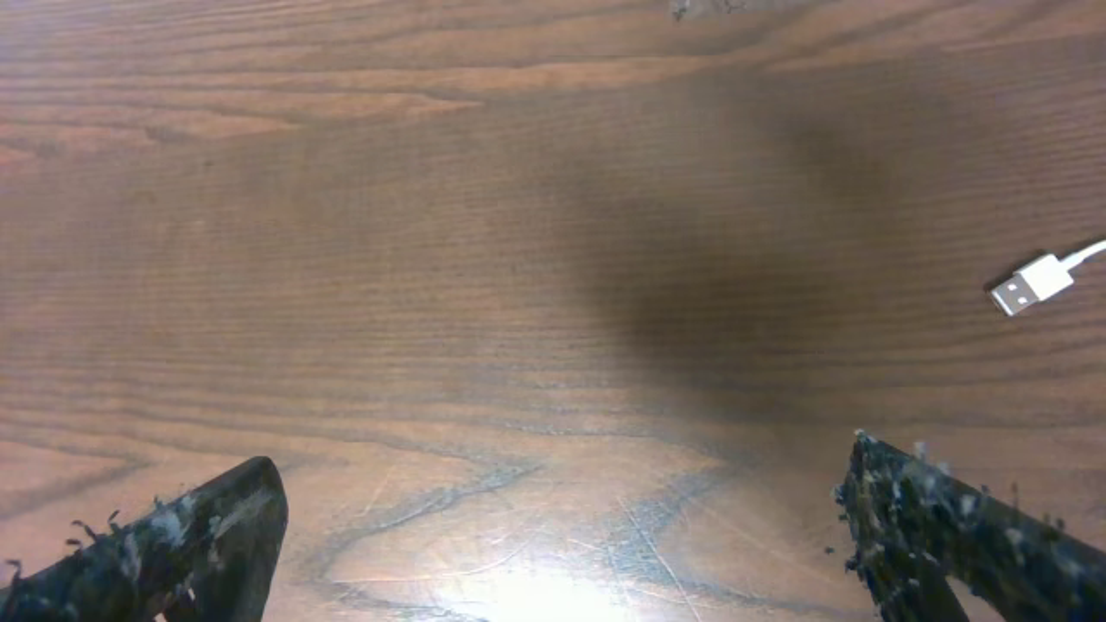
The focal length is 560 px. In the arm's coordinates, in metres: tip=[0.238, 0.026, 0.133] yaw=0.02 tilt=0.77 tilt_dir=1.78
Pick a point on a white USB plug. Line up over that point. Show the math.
White USB plug: pixel (1034, 285)
Spot straight below the gripper: (611, 505)
Offset right in the image ~ 0.167 m
Offset up in the image ~ 0.081 m
Image right, in the arm's axes = (cos(yaw), sin(yaw)) = (cos(0.02), sin(0.02)) = (1.000, 0.020)
Image up, in the arm's axes = (-sin(yaw), cos(yaw)) = (-0.020, 1.000)
Move = offset right * image right + offset up * image up = 0.167 * (1.000, 0.020) + 0.081 * (-0.020, 1.000) = (0.165, 0.084) m
Target = tip + move = (0.238, 0.026) + (0.165, 0.084) = (0.403, 0.110) m
Distance to move = sqrt(0.165**2 + 0.084**2) = 0.185 m
Lined up to begin with (within 0.02 m)? 0.185 >= 0.02, so no
